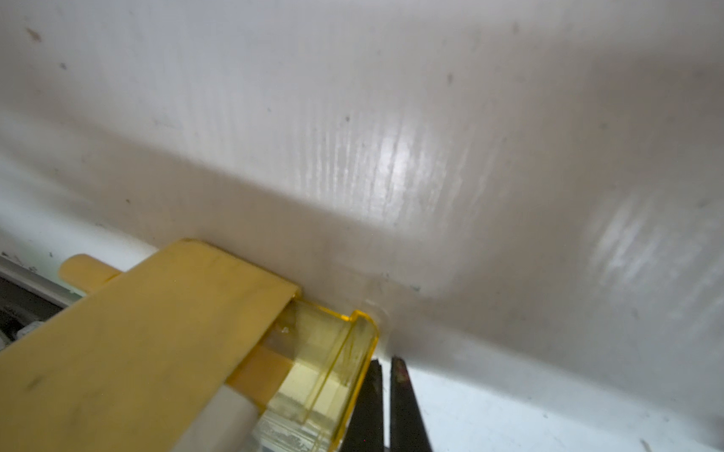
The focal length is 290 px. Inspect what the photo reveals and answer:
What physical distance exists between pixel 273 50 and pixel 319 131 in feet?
0.06

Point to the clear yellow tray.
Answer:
(321, 355)

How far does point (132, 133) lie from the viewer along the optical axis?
0.291 feet

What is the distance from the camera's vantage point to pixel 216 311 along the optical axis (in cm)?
8.8

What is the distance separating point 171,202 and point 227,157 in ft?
0.11

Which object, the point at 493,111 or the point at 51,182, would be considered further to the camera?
the point at 51,182

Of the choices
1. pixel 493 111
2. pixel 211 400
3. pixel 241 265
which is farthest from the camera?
pixel 241 265

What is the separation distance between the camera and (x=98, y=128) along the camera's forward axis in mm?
93

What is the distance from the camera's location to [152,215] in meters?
0.11

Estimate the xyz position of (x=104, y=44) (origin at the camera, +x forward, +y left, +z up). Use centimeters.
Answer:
(7.6, 6.5, 4.3)

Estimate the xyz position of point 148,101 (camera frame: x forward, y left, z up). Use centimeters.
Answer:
(8.0, 5.7, 3.1)

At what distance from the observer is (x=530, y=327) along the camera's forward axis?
0.07m

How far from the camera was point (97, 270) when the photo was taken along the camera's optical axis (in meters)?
0.11

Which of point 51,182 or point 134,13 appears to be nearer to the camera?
point 134,13

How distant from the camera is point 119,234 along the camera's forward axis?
0.12 metres

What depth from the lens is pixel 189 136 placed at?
3.20 inches

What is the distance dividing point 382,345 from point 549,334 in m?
0.05

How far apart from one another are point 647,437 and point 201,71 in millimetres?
150
